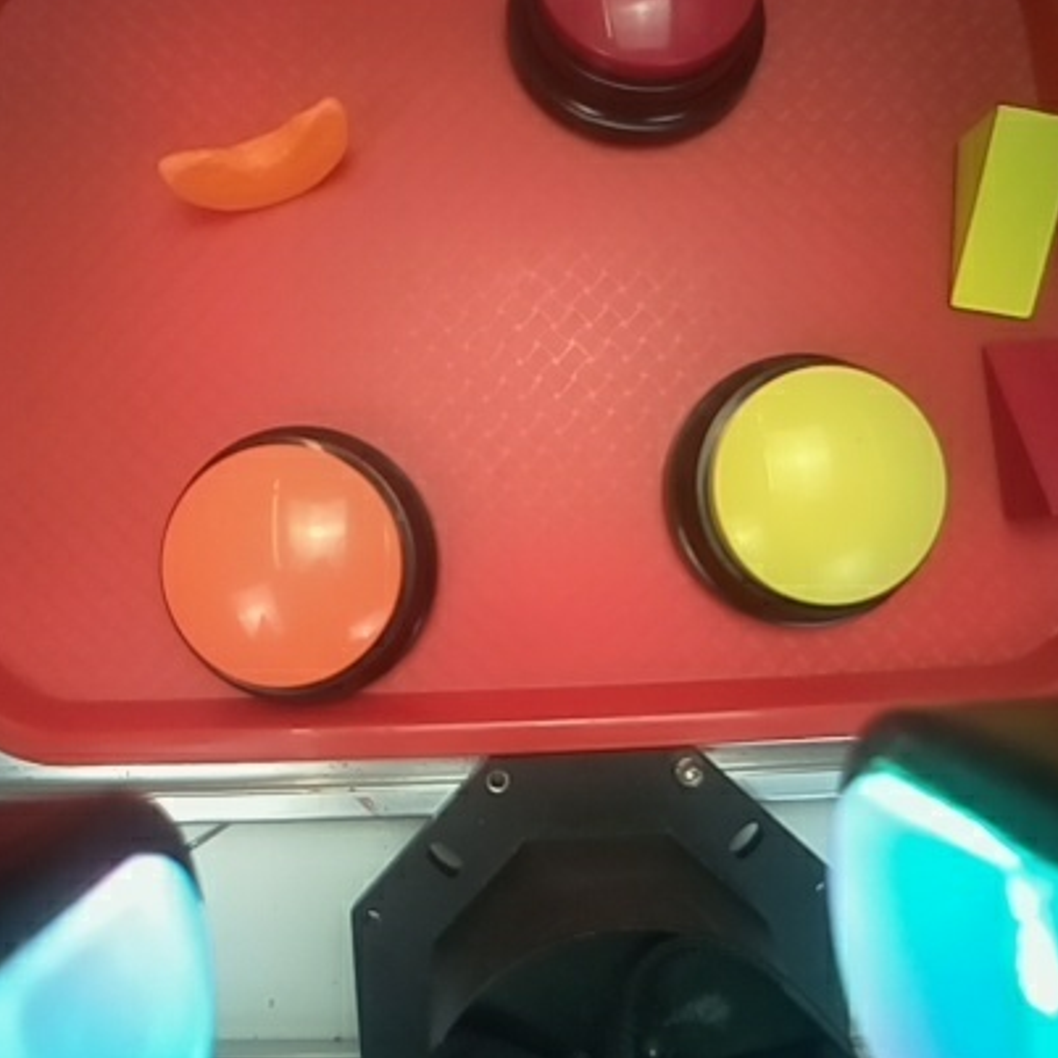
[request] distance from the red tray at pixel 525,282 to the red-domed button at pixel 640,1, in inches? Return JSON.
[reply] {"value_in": 3.7}
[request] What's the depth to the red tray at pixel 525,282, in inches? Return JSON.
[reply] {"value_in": 11.4}
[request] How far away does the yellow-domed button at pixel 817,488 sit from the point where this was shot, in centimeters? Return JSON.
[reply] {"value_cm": 25.0}
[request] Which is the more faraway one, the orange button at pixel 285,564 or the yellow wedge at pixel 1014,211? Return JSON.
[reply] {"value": "yellow wedge"}
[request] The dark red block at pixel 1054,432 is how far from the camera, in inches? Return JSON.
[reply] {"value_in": 11.1}
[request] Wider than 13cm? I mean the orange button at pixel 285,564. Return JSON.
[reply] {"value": false}
